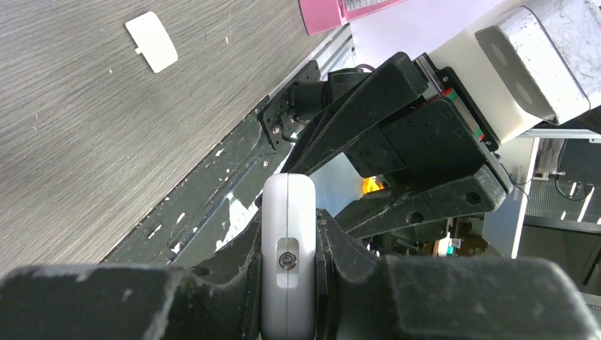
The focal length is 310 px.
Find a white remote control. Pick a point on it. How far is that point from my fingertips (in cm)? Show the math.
Where the fingertips would meet: pixel (293, 208), depth ~ 14.9 cm
White remote control: pixel (288, 227), depth ~ 8.8 cm
Forward = object depth - fingertip depth = 8.8 - 14.9 = -6.1 cm
Right of the fingertips ~ 0.0 cm
Down from the fingertips ~ -0.2 cm
Distance = sqrt(forward**2 + right**2 + down**2) = sqrt((-6.1)**2 + 0.0**2 + (-0.2)**2) = 6.1 cm
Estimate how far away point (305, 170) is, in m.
0.18
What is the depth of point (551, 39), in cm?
9.9
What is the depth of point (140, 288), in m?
0.03
